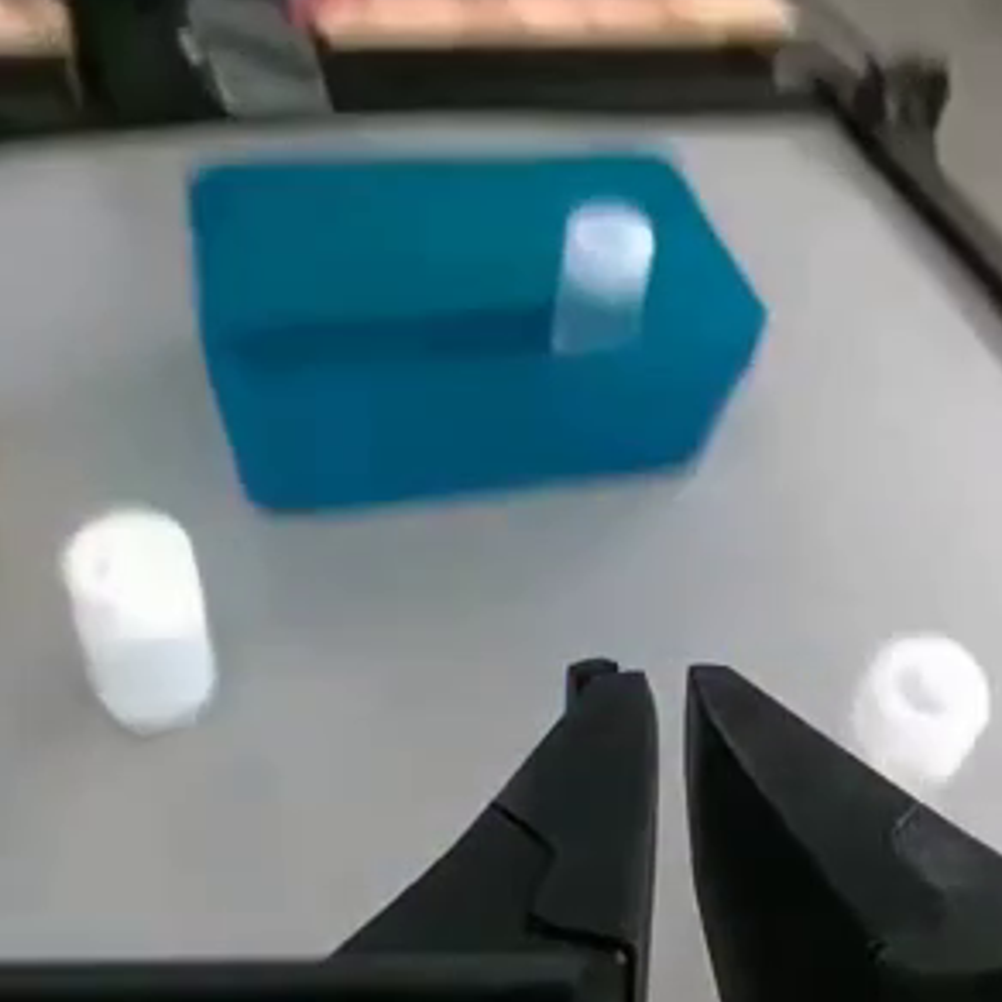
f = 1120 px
Along whichever side is longest, how long is the blue bin seen at (396, 386) (centimetres)?
18.9 cm
Jaw opening for the white cap seen at (128, 554) (centimetres)?
3.2 cm
Give the 3D distance separating the blue bin seen at (396, 386) and the white cap seen at (128, 554). Give it in centimetres.
10.7 cm
